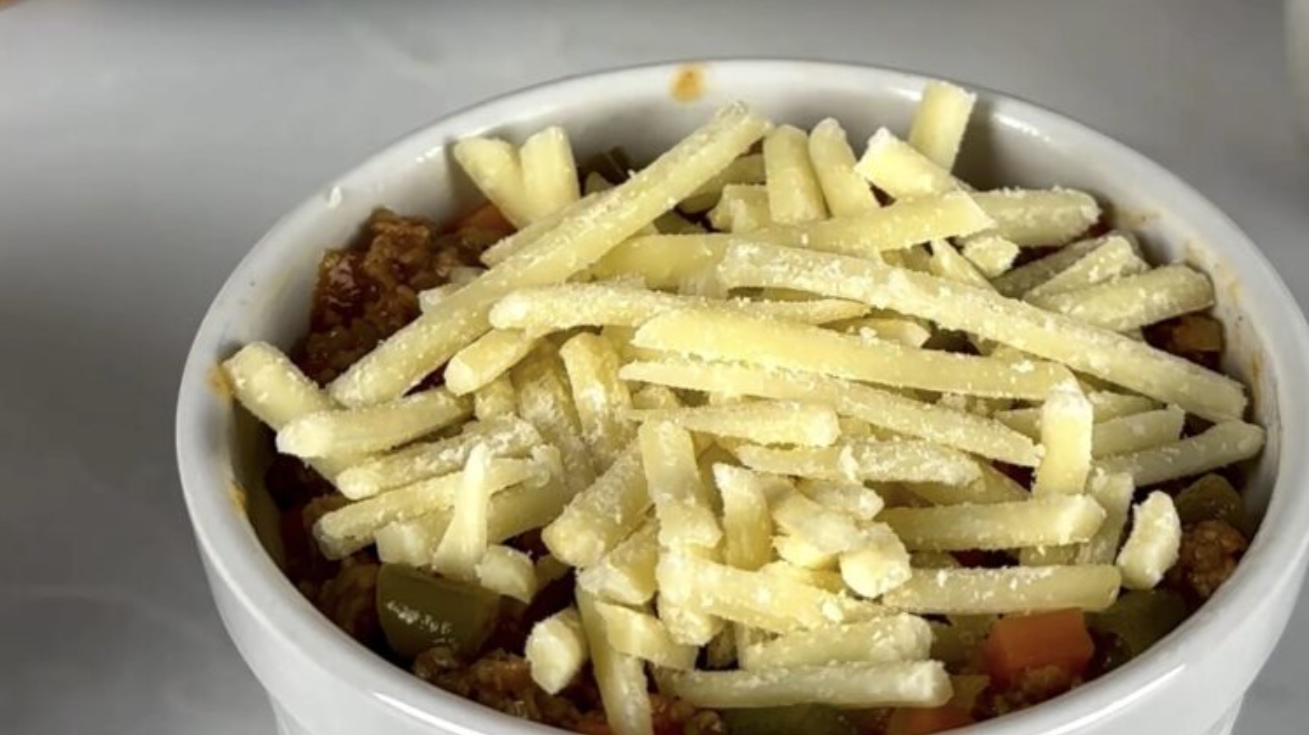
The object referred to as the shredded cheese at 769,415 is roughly 0.088 metres long.
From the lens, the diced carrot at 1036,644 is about 0.288 metres away.
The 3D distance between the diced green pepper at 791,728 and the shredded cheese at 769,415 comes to 0.029 metres.
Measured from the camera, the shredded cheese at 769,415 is 0.297 metres away.
